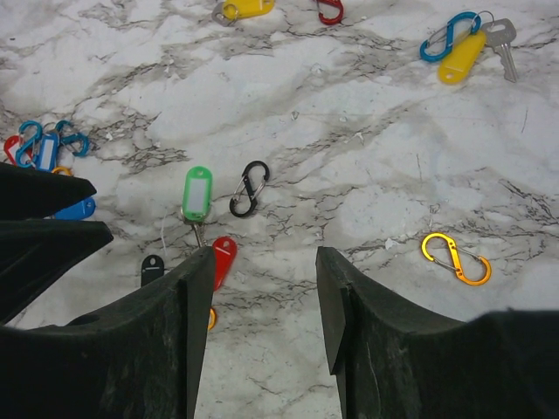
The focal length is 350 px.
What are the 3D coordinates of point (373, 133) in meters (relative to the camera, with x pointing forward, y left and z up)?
(0.280, -0.075, 0.064)

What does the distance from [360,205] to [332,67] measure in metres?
0.123

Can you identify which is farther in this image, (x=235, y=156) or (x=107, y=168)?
(x=107, y=168)

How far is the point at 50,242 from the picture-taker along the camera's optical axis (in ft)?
0.593

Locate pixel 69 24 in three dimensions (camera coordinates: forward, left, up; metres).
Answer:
(0.369, 0.230, 0.203)

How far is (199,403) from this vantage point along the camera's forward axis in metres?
0.279

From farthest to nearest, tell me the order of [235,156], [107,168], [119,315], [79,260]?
[107,168], [235,156], [79,260], [119,315]

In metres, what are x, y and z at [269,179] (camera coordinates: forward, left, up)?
(0.293, 0.010, 0.027)

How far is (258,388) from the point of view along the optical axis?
0.270m

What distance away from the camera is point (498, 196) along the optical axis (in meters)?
0.253

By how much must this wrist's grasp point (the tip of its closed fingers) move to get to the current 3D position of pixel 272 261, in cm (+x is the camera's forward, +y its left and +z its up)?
(13.3, 0.0, -2.3)

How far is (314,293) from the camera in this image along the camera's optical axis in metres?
0.272

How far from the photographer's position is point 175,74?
1.081 feet

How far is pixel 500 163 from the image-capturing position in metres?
0.256

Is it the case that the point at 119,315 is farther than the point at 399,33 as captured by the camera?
No

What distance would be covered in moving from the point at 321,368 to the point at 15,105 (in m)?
0.411

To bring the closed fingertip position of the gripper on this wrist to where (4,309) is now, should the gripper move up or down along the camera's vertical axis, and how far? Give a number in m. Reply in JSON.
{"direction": "down", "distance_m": 0.033}

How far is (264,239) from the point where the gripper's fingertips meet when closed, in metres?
0.138

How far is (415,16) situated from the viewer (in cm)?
28.6

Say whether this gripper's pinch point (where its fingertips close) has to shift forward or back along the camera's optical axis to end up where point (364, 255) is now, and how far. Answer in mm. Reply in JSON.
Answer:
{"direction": "forward", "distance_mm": 118}

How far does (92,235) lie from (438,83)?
0.274m

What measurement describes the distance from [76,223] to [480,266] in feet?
0.880

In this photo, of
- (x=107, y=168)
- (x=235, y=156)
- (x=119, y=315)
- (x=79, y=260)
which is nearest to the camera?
(x=119, y=315)

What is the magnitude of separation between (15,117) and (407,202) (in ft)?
1.339

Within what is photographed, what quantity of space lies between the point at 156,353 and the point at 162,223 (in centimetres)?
24.9

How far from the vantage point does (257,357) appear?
0.274 metres
